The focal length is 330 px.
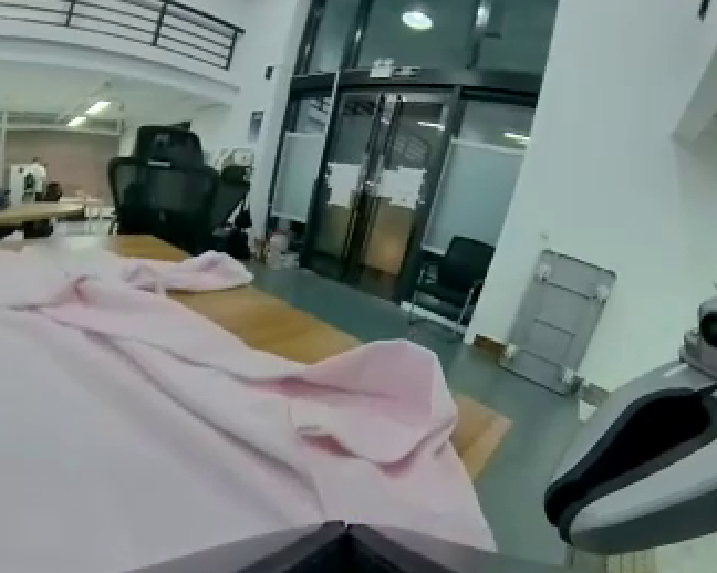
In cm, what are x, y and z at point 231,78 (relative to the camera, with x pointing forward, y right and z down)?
(502.1, -197.1, -346.0)

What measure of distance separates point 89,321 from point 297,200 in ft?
15.835

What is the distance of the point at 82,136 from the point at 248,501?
798.2cm

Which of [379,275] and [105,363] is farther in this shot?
[379,275]

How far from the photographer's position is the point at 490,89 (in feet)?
10.948

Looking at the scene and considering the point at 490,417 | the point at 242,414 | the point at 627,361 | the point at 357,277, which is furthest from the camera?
the point at 357,277

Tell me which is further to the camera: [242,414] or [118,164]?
[118,164]

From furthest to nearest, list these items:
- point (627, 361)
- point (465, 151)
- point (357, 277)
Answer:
1. point (357, 277)
2. point (465, 151)
3. point (627, 361)

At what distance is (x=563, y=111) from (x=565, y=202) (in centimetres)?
81.1

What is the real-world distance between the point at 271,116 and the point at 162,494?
5.439m

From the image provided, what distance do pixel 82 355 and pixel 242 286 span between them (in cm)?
34.2

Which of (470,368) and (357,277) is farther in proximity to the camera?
(357,277)

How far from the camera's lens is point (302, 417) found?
0.765 feet

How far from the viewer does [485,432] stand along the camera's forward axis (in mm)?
286

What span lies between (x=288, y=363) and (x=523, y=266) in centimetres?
304.5

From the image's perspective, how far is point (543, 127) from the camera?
2758mm

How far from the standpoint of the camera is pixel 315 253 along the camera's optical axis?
4737 mm

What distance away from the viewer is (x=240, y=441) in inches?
7.54

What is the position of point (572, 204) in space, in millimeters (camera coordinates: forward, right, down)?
(2674, 1810, -762)

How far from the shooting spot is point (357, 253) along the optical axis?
14.270 ft

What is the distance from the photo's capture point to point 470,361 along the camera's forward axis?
9.246 feet

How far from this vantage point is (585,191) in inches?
102.64

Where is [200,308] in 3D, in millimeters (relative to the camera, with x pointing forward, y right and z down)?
(431, -216, 24)
